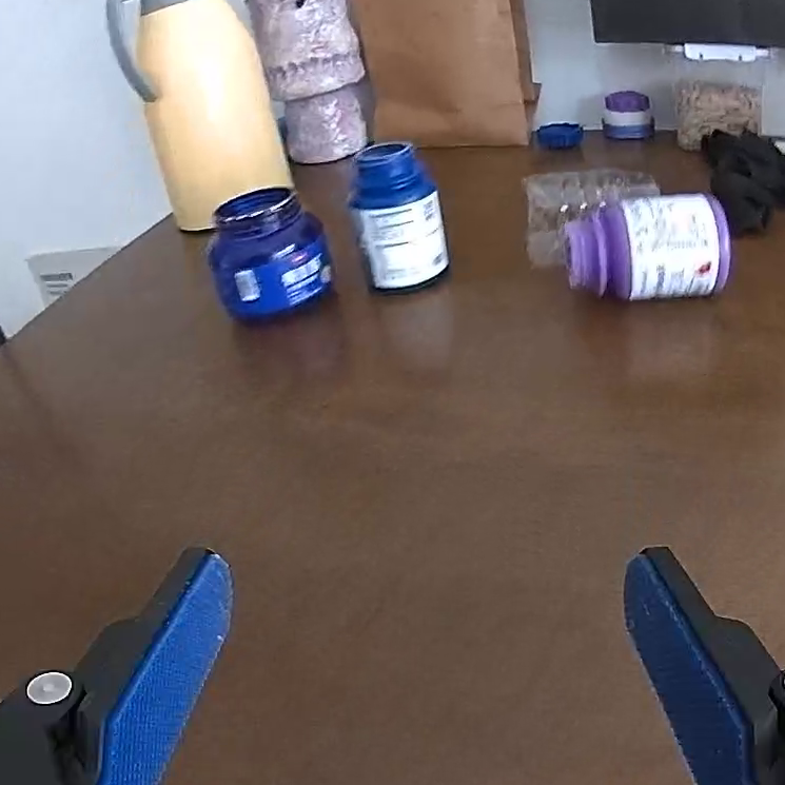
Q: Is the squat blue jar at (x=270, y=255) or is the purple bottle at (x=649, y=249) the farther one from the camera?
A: The squat blue jar.
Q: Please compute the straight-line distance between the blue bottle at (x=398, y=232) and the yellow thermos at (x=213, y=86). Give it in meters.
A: 0.31 m.
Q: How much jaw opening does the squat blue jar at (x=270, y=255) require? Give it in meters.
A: 0.08 m.
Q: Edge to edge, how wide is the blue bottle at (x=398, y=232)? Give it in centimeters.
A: 6 cm.
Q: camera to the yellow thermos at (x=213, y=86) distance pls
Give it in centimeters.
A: 58 cm.
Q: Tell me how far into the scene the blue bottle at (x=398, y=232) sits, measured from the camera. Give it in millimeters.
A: 430 mm.
